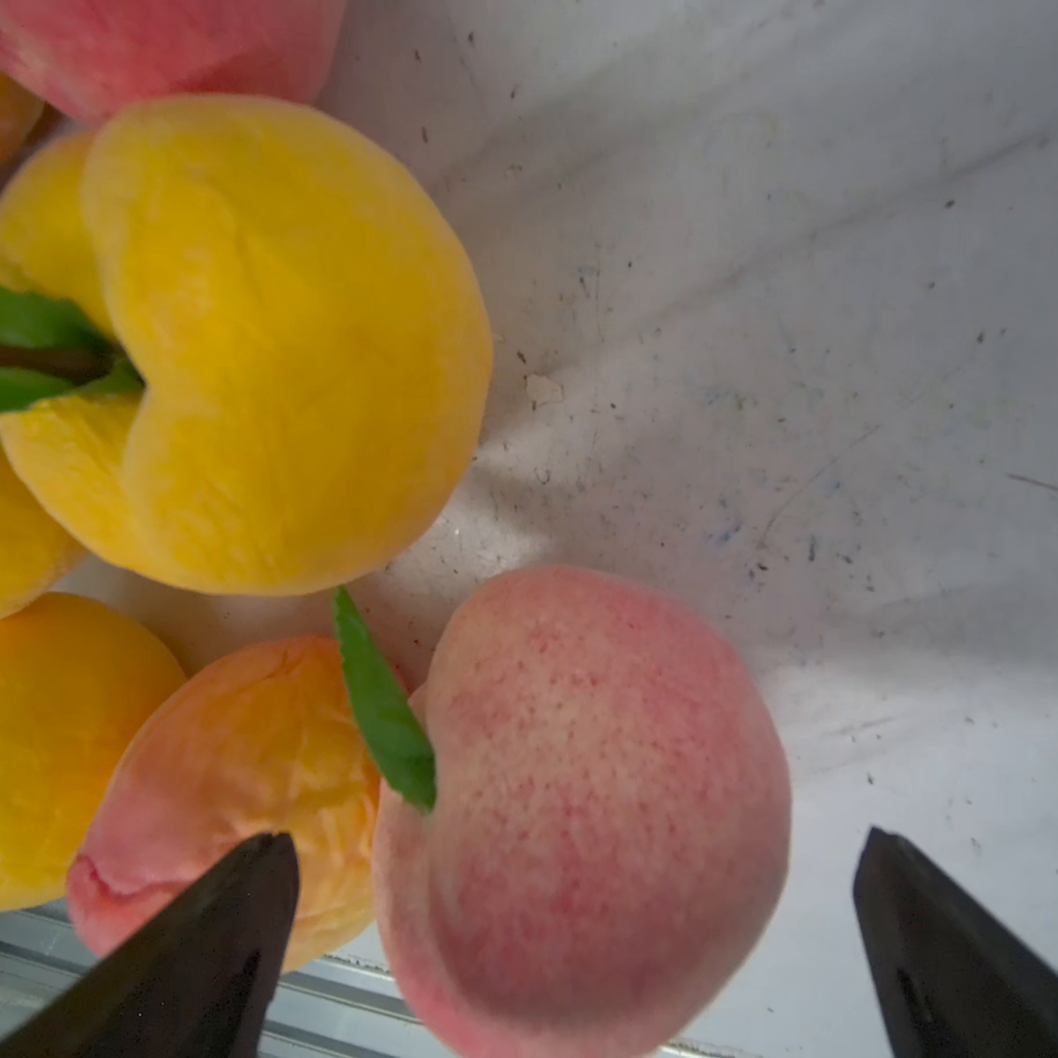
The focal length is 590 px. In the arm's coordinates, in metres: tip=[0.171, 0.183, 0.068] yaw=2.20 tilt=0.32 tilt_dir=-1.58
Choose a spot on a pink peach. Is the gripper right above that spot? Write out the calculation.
Pink peach: at (606, 733)
Where the gripper would land: (582, 867)
Error right in the image ≈ 0.005 m
Error up in the image ≈ 0.027 m
Image right, in the arm's axes = (cos(yaw), sin(yaw)) = (cos(2.20), sin(2.20)) = (-0.589, 0.808)
Image up, in the arm's axes = (-sin(yaw), cos(yaw)) = (-0.808, -0.589)
Move = error right · image right + error up · image up = 0.005 · (-0.589, 0.808) + 0.027 · (-0.808, -0.589) = (-0.025, -0.012) m
New position = tip + move = (0.171, 0.183) + (-0.025, -0.012) = (0.146, 0.171) m
Length of the move = √((-0.025)² + (-0.012)²) = 0.028 m
Lined up (within 0.02 m)? 0.028 ≥ 0.02, so no
